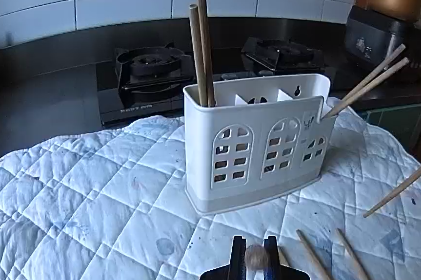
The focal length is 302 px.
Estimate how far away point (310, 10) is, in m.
1.134
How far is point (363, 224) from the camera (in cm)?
37.2
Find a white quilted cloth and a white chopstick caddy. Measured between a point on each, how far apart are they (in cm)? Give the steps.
White quilted cloth: pixel (82, 205), depth: about 34.0 cm
White chopstick caddy: pixel (257, 147), depth: about 32.7 cm
Gap across the image: about 23.7 cm
Depth gap = 34.0 - 32.7 = 1.3 cm
Total distance = sqrt(gap across the image^2 + depth gap^2) = sqrt(23.7^2 + 1.3^2) = 23.7 cm
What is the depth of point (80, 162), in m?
0.402
